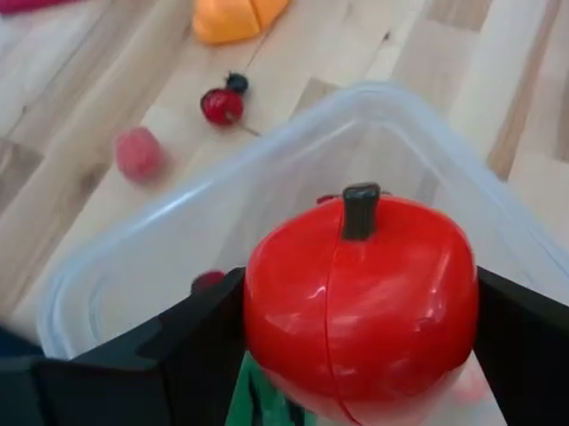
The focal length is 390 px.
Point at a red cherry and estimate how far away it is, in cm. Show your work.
Pixel: (221, 101)
Endpoints: (200, 107), (243, 107)
Size in the image = 243 - 200 = 43 px
Real size ≈ 2.4 cm
Depth = focal length · real size / size in the image = 390 · 2.4 / 43 = 21.8 cm
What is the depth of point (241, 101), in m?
0.234
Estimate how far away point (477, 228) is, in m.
0.208
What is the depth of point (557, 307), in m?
0.077
